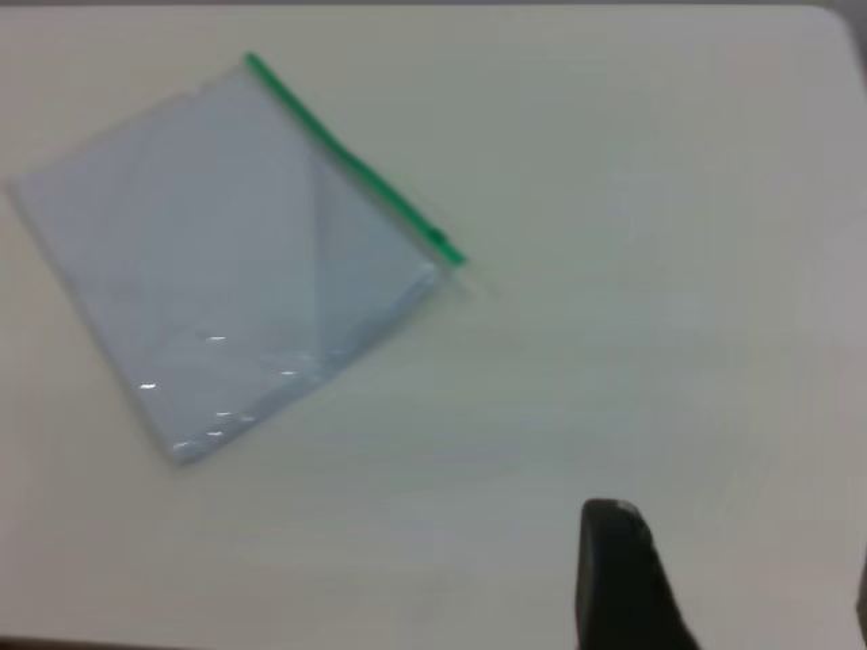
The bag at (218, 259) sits 60 centimetres from the camera.
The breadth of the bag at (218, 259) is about 23 centimetres.
